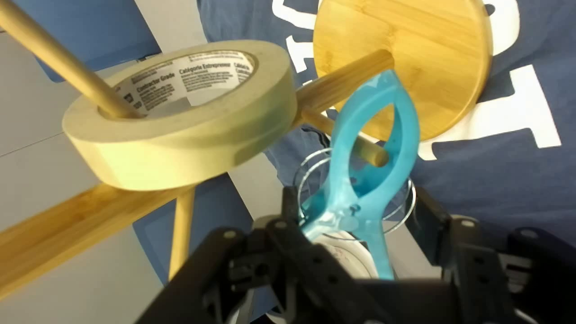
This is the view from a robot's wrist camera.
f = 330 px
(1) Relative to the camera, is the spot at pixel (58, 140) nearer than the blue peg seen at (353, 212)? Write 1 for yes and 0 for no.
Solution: 0
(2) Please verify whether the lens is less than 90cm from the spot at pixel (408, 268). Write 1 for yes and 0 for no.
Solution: 1
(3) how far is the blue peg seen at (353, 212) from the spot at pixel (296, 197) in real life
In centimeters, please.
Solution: 2.7cm
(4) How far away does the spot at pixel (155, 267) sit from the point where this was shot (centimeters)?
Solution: 102.5cm
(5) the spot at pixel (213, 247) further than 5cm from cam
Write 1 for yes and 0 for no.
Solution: 1
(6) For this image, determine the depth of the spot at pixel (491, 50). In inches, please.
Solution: 9.1in
